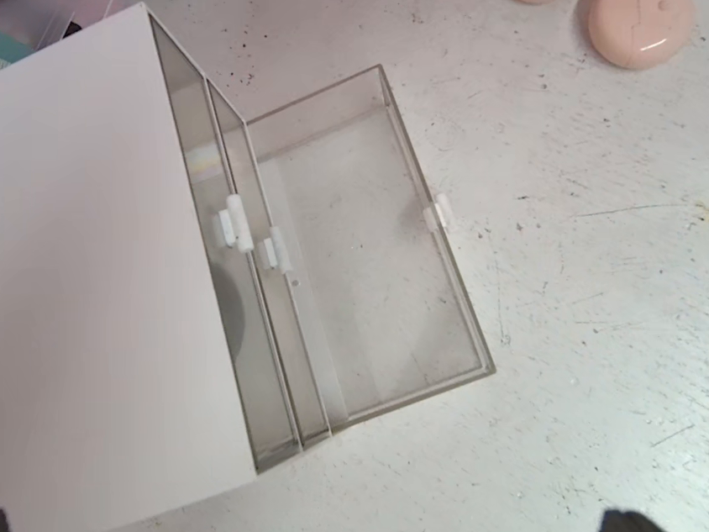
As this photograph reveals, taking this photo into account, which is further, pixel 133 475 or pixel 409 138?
pixel 409 138

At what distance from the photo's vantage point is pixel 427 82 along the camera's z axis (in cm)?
32.1

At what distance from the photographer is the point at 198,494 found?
162mm

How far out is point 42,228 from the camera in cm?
18.6

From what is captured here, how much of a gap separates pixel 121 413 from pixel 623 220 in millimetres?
248

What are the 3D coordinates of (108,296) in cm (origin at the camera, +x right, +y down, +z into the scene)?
(-7.9, 0.8, 17.7)

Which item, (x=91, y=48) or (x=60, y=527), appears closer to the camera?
(x=60, y=527)

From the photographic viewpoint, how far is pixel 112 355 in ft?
0.57

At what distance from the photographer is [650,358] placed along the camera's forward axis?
28.1 centimetres

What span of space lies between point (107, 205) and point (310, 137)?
0.17 meters

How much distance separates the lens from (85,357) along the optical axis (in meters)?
0.17

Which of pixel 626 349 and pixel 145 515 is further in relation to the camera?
pixel 626 349

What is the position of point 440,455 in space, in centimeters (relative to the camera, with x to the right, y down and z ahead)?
(4.2, 8.7, 29.0)

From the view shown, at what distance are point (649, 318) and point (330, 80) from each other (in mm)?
208

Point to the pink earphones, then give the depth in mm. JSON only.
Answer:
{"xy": [638, 18], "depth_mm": 286}

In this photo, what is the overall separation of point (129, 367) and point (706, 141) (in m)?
0.29

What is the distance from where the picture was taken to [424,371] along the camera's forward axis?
297mm

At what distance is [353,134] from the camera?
0.32m
